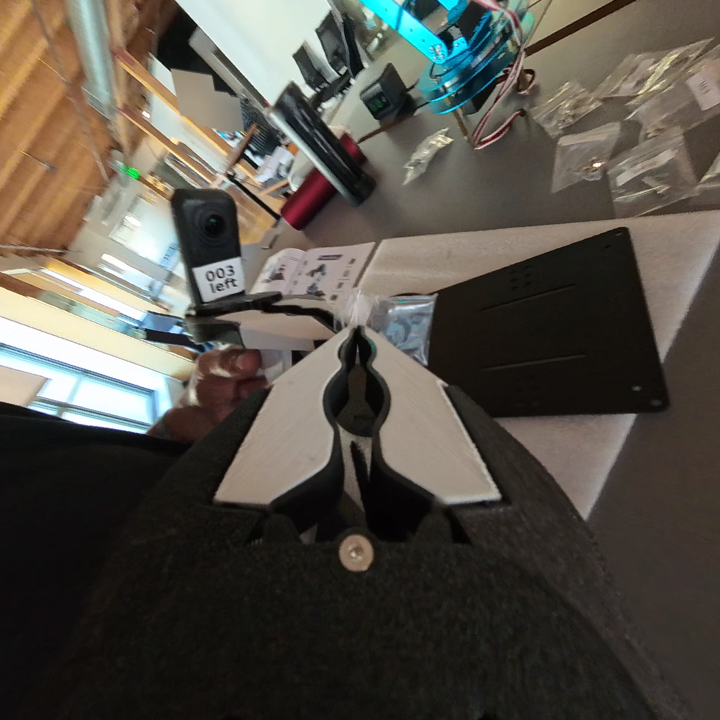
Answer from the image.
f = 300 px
**Question:** What's the distance from my viewpoint to the point at (54, 642), in m? Format: JSON
**Answer:** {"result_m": 0.129}

**Question:** What's the distance from my viewpoint to the point at (401, 201), in m? Format: JSON
**Answer:** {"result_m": 0.434}

**Question:** What's the distance from my viewpoint to the point at (536, 407), in m? Format: JSON
**Answer:** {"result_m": 0.196}

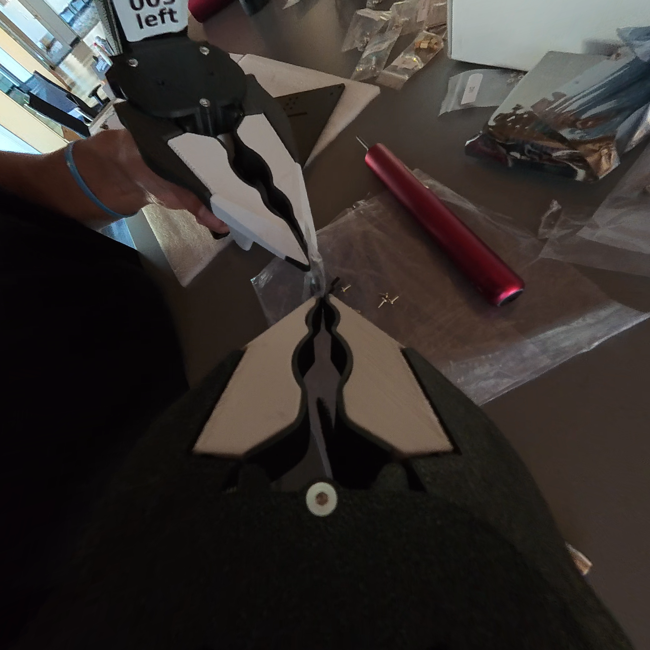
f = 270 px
**Question:** What's the distance from my viewpoint to the point at (496, 235), in m? Format: JSON
**Answer:** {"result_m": 0.172}

**Question:** What's the distance from my viewpoint to the point at (206, 38), in m? Format: JSON
**Answer:** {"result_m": 0.557}

**Question:** What's the distance from my viewpoint to the point at (259, 74), in m? Format: JSON
**Answer:** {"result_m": 0.390}

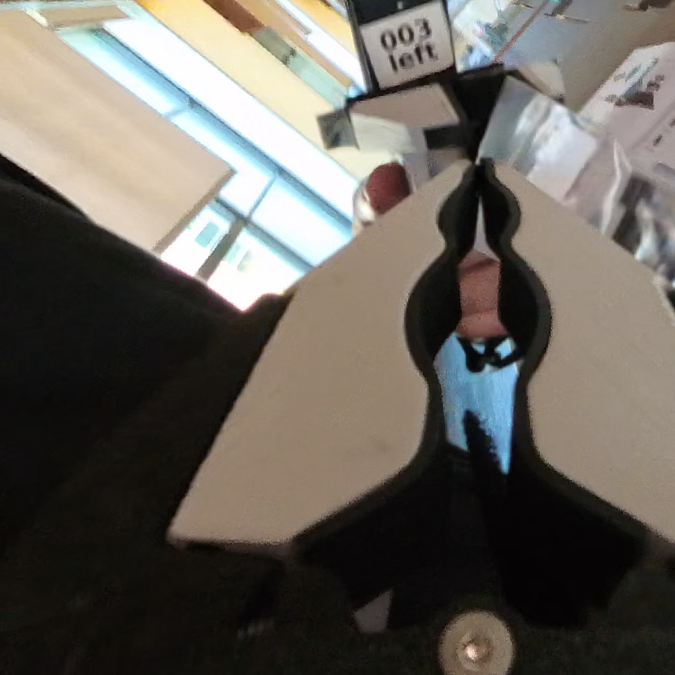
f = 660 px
**Question:** What's the distance from my viewpoint to the point at (381, 291), in m? Format: JSON
**Answer:** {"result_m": 0.096}

**Question:** What's the distance from my viewpoint to the point at (218, 252), in m? Format: JSON
**Answer:** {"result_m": 3.669}

**Question:** What's the distance from my viewpoint to the point at (668, 516), in m? Format: JSON
**Answer:** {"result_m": 0.063}

